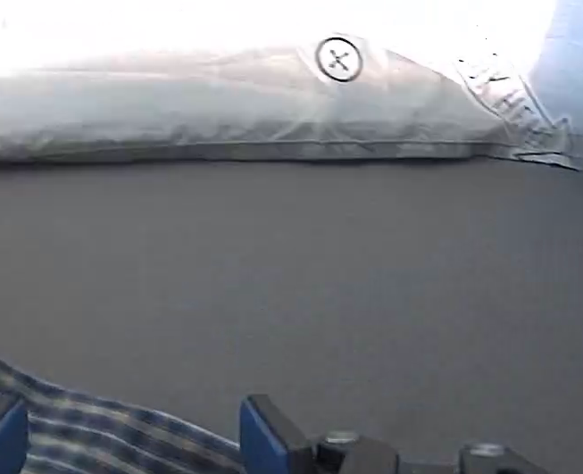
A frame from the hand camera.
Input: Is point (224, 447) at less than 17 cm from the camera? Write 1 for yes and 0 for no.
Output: 0
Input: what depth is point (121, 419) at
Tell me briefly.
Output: The camera sees point (121, 419) at a depth of 23 cm.
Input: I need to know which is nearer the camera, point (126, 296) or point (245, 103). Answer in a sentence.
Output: For point (126, 296) versus point (245, 103), closer to the camera is point (126, 296).
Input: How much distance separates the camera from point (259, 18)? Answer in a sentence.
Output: The distance from the camera to point (259, 18) comes out to 37 cm.
